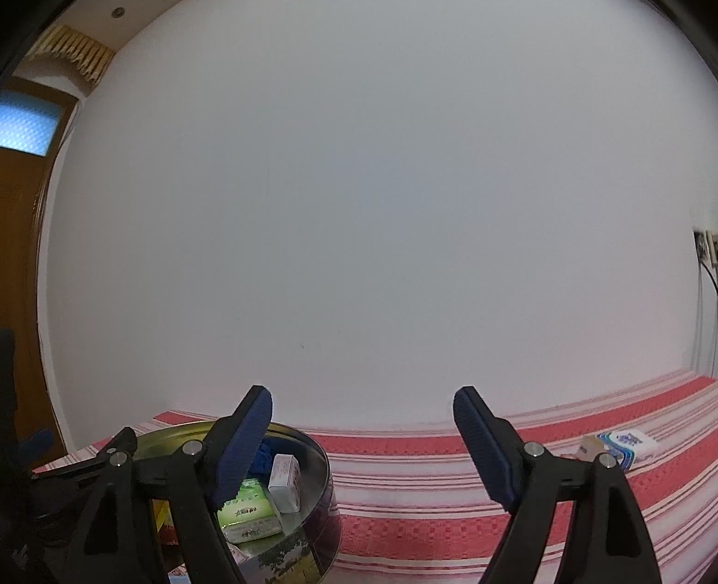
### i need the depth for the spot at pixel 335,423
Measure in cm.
47.5 cm.

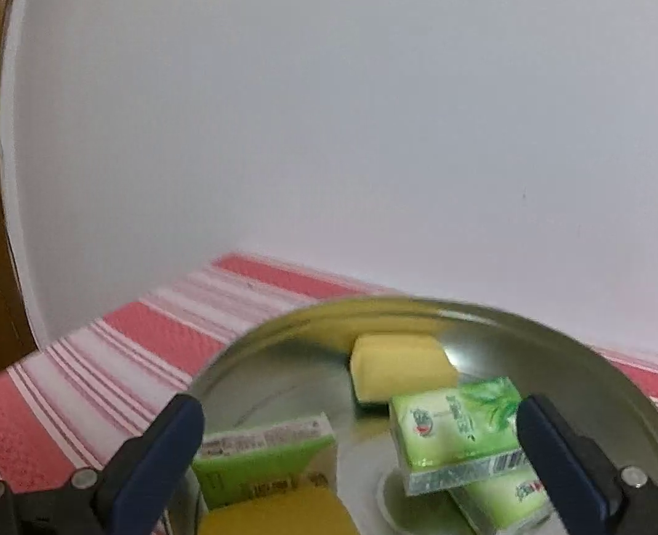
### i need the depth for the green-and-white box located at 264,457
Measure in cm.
16.0 cm.

